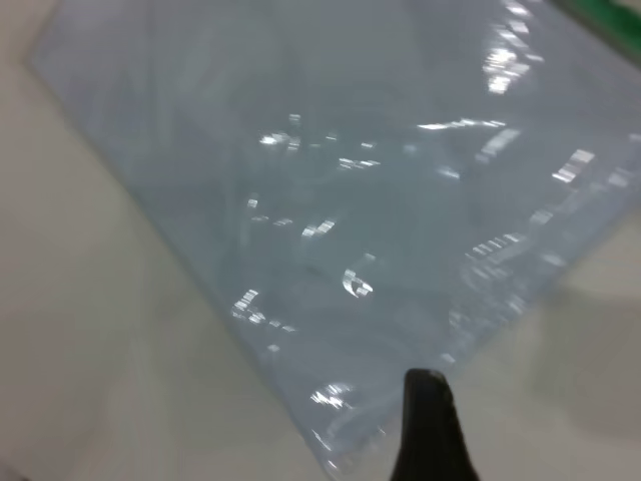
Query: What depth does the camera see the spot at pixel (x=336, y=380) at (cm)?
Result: 30.2
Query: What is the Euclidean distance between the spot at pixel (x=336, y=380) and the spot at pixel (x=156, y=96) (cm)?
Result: 18.8
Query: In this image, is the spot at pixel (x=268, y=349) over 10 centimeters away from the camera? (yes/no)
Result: yes
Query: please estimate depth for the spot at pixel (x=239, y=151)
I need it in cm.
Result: 32.7
